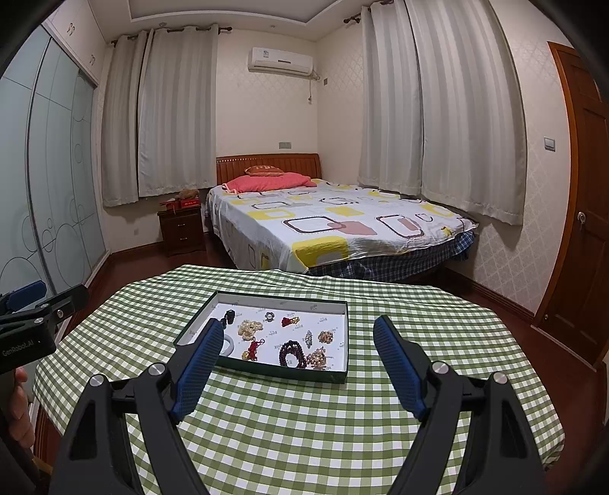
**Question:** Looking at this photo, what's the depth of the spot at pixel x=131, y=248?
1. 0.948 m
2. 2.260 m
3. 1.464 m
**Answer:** 2

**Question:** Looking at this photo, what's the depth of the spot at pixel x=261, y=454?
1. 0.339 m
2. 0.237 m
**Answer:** 2

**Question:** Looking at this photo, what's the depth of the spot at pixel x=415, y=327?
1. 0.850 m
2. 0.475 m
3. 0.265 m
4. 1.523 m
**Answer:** 2

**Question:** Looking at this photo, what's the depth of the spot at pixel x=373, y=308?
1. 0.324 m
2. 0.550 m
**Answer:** 2

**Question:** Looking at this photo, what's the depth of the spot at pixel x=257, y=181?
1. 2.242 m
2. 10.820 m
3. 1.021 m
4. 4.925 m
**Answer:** 1

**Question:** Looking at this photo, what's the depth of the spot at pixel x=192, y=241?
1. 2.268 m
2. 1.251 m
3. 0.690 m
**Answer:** 1

